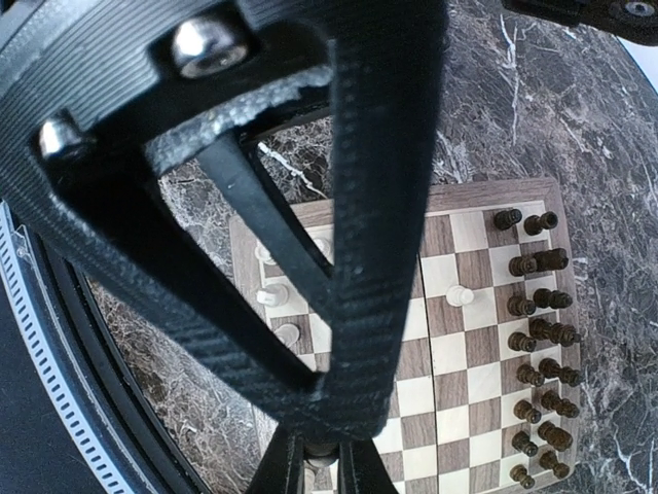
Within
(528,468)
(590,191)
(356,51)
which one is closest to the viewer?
(356,51)

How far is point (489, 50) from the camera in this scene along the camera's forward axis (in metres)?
0.301

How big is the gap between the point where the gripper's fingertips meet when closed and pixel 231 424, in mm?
227

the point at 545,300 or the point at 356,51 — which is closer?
the point at 356,51

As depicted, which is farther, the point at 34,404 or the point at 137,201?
the point at 34,404

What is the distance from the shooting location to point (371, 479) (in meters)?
0.061

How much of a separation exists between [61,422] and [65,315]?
12.4cm

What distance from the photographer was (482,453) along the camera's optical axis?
241 mm

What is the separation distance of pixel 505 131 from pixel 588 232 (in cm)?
13.1

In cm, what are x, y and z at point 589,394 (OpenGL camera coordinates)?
(27.2, -14.8, -26.2)

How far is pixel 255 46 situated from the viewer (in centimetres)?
3.3

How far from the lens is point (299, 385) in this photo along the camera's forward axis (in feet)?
0.180

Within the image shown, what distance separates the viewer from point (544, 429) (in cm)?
23.4

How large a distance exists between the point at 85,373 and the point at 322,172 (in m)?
0.308

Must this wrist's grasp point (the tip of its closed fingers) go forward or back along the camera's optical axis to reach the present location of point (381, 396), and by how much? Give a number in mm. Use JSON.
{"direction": "back", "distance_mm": 41}

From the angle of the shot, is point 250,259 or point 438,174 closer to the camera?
point 250,259

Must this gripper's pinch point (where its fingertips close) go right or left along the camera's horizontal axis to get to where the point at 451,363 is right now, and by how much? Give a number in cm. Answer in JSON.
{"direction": "right", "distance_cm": 10.2}

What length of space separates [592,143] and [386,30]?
1.291 feet

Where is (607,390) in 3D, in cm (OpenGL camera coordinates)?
(29.9, -14.8, -26.0)

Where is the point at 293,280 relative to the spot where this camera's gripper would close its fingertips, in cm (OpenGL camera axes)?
(-0.7, 4.3, -0.1)

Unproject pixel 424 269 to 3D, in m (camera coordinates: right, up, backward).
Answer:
(0.079, -0.016, -0.259)

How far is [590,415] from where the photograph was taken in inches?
10.20

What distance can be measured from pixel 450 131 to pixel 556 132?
12.2 centimetres

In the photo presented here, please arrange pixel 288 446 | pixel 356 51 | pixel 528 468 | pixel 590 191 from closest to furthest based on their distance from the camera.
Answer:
1. pixel 356 51
2. pixel 288 446
3. pixel 528 468
4. pixel 590 191

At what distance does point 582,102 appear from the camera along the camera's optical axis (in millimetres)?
290

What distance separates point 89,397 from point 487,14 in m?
0.589

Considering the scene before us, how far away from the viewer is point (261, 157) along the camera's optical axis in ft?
0.989
